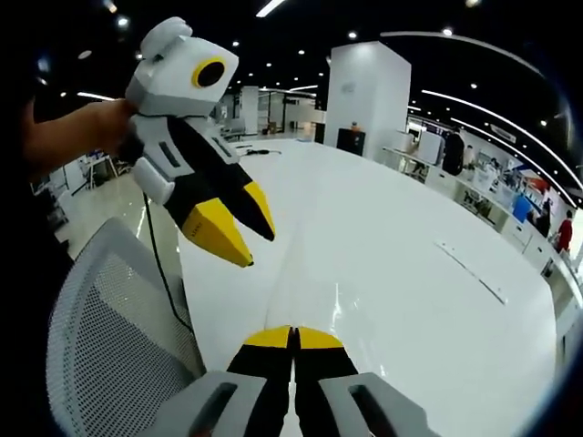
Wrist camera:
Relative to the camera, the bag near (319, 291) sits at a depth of 305 mm.
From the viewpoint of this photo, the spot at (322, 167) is 908 mm away.
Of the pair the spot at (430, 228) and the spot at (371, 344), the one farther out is the spot at (430, 228).
